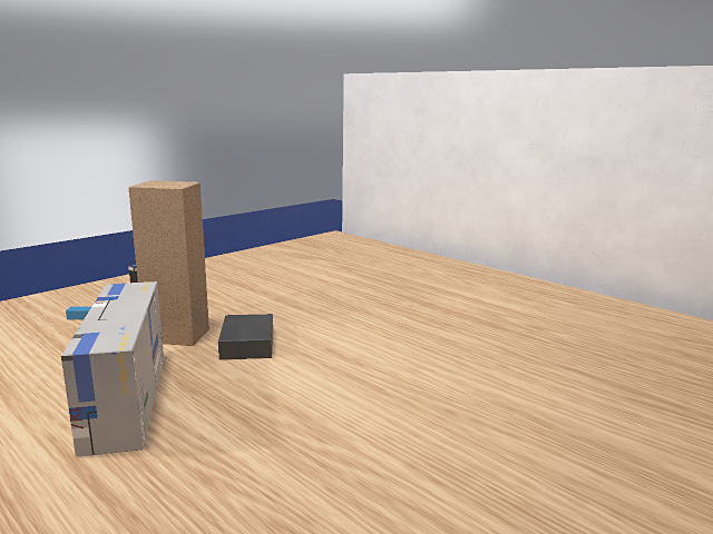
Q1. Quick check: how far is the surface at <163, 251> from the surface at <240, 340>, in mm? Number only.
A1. 127

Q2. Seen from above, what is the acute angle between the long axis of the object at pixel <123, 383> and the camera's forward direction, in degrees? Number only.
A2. 13

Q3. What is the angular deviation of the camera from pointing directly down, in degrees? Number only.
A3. 73

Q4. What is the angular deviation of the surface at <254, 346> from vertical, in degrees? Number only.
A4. 1

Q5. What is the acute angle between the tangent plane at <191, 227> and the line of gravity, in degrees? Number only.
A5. 0

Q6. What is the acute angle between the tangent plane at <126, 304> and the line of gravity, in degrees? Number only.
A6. 90

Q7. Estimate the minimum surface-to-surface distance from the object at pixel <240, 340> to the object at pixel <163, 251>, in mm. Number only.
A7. 22

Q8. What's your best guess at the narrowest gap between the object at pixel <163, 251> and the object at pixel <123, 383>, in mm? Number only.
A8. 34

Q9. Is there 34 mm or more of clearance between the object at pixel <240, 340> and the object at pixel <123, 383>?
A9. Yep

